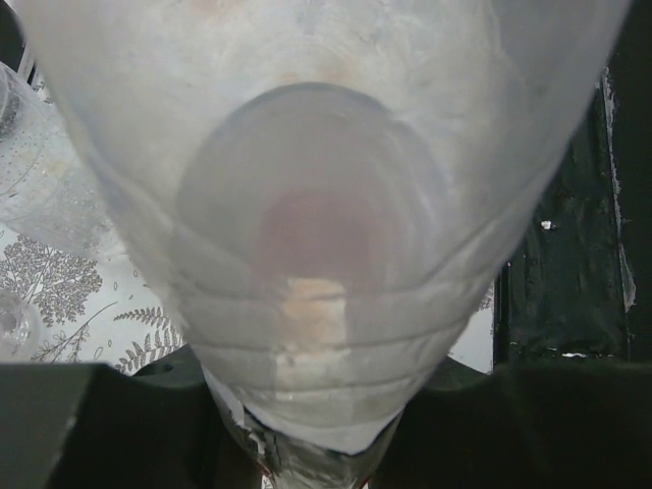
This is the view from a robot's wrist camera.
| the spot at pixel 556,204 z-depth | 10 in |
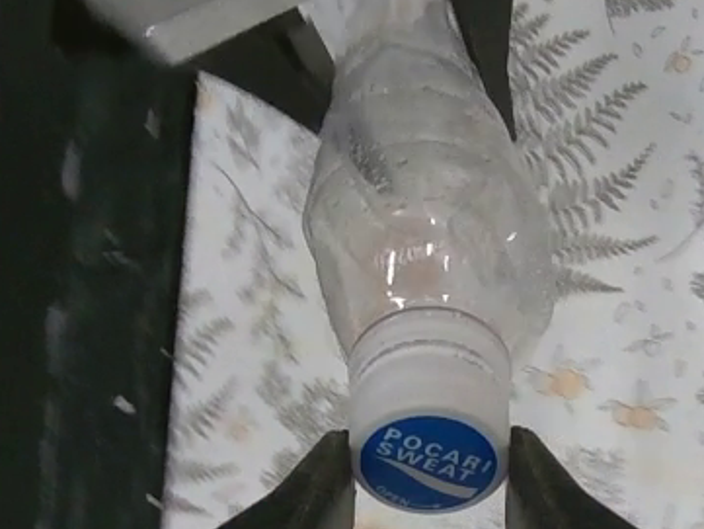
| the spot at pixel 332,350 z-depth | 15 in |
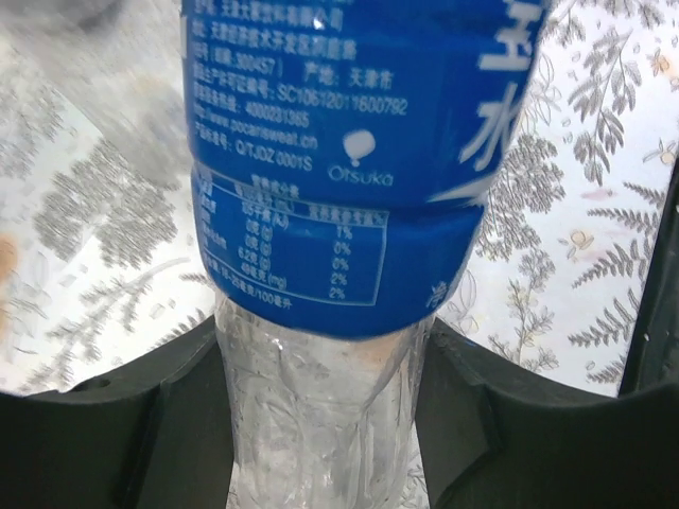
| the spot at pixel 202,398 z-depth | 4 in |
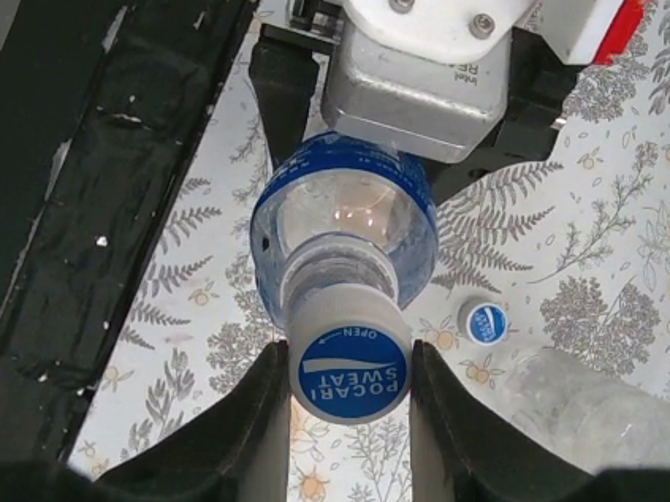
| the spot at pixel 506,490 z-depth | 3 in |
